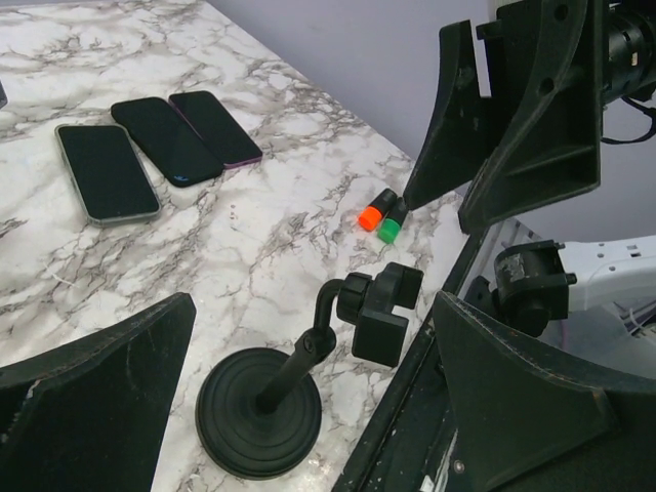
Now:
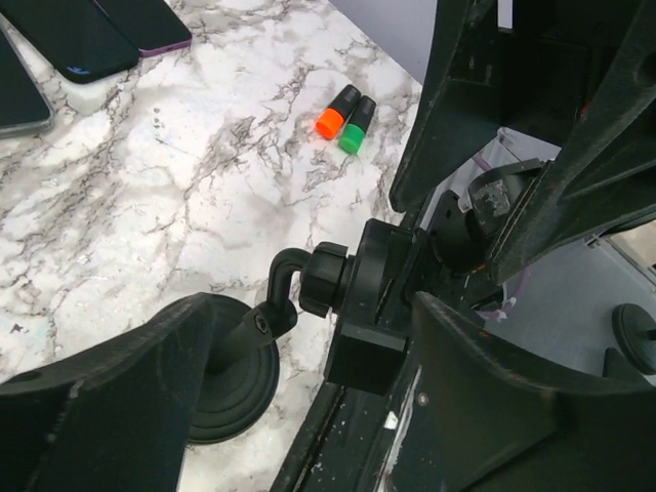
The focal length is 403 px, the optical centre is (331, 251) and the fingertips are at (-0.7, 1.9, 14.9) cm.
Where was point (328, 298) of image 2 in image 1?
[356, 306]
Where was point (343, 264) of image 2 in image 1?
[367, 283]
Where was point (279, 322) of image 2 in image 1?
[322, 342]
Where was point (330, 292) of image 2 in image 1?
[358, 301]
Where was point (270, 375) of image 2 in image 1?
[313, 420]
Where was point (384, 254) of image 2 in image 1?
[397, 278]
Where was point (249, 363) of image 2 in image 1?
[295, 405]
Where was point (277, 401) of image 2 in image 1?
[318, 449]
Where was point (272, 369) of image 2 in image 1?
[315, 414]
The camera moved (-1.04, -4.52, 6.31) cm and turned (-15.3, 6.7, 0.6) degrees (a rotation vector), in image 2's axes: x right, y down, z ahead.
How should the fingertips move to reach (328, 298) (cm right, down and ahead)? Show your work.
In image 1: (356, 306)
Lens distortion: small
Corrected for the turn = (356, 306) rotated by (15.3, -6.7, -0.6) degrees = (309, 198)
Parallax in y = 198 - 298 = -100 px
Pixels from centre = 198 - 251 = -53 px
Depth = (focal length * move down - pixels from centre * move ahead) / parallax = (403 * (-4.52) - (-53) * 6.31) / (-100) = (-1821.56 - (-334.43)) / (-100) = -1487.13 / (-100) = 14.9 cm
Right of the camera = (x - centre x) * depth / focal length = (328 - 331) * 14.9 / 403 = -0.1 cm
Down from the camera = (y - centre y) * depth / focal length = (298 - 251) * 14.9 / 403 = 1.7 cm
Offset = (right, down, depth) - fingertips = (-0.1, 1.7, 14.9) - (-0.7, 1.9, 14.9) = (0.6, -0.2, 0.0) cm
Would the fingertips close on that exact spot? yes
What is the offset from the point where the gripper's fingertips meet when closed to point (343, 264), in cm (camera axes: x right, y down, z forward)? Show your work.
In image 1: (367, 283)
Lens distortion: small
Corrected for the turn = (367, 283) rotated by (15.3, -6.7, -0.6) degrees = (319, 174)
Parallax in y = 174 - 264 = -90 px
Pixels from centre = 174 - 251 = -77 px
Depth = (focal length * move down - pixels from centre * move ahead) / parallax = (403 * (-4.52) - (-77) * 6.31) / (-90) = (-1821.56 - (-485.87)) / (-90) = -1335.69 / (-90) = 14.8 cm
Right of the camera = (x - centre x) * depth / focal length = (343 - 331) * 14.8 / 403 = 0.4 cm
Down from the camera = (y - centre y) * depth / focal length = (264 - 251) * 14.8 / 403 = 0.5 cm
Offset = (right, down, depth) - fingertips = (0.4, 0.5, 14.8) - (-0.7, 1.9, 14.9) = (1.1, -1.4, -0.1) cm
Would the fingertips close on that exact spot? maybe
